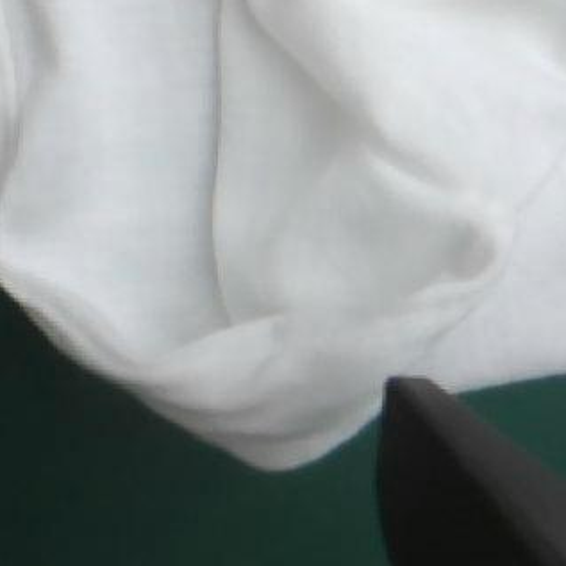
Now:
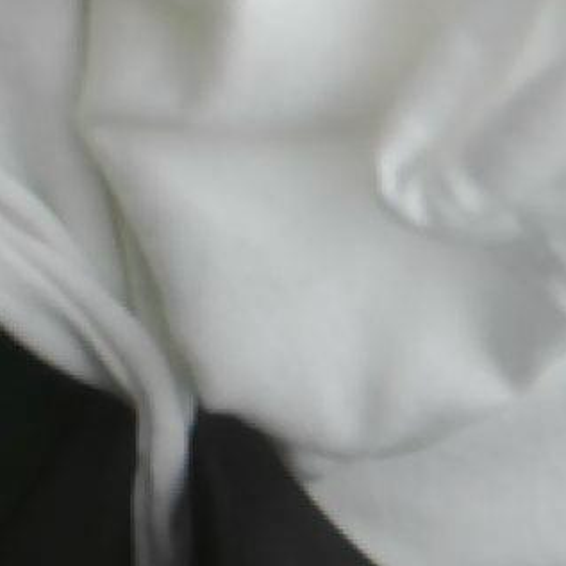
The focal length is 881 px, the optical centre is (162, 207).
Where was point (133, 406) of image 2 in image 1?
moved
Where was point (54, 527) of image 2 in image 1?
on the gripper
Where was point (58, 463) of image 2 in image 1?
on the gripper
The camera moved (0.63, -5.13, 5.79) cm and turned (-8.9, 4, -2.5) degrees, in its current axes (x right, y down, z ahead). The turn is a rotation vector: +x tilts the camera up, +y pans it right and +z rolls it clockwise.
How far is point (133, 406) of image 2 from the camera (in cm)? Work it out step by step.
In image 1: it moved, so can't triangulate
Depth ~ 10.3 cm
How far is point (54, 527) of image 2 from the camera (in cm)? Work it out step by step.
In image 1: it moves with the camera, so can't triangulate
Depth ~ 8.0 cm
